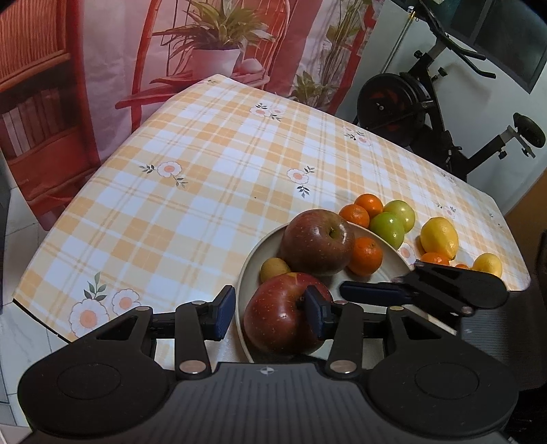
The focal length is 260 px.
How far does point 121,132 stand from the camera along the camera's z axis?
19.00 inches

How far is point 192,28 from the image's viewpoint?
1.326 ft

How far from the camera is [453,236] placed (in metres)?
0.28

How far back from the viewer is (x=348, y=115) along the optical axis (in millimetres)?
1570

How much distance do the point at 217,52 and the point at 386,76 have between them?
3.815 feet

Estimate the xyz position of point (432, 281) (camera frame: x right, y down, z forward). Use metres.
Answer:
(0.126, 0.038, 0.162)

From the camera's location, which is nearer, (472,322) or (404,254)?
(472,322)

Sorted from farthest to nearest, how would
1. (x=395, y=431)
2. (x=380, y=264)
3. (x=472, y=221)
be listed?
(x=472, y=221), (x=380, y=264), (x=395, y=431)

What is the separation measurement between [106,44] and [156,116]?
0.21 metres

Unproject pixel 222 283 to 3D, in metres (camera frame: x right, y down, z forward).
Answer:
(-0.040, 0.046, 0.222)

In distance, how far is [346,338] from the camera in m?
0.07

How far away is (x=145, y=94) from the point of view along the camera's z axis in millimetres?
464

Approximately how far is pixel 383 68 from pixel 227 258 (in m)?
1.78

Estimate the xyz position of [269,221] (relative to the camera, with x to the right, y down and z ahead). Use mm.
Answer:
(2, -11, 278)

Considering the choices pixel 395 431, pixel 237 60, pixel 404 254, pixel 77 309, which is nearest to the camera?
pixel 395 431

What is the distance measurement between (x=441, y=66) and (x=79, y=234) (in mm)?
1850

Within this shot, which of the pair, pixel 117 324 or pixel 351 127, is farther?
pixel 351 127

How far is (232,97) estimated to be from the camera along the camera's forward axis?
0.45 m

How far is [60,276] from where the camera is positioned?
0.18 m

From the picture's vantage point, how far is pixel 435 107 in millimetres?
1024

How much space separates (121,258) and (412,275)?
0.25 metres

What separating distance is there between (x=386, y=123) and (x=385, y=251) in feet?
4.44

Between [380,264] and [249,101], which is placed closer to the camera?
[380,264]
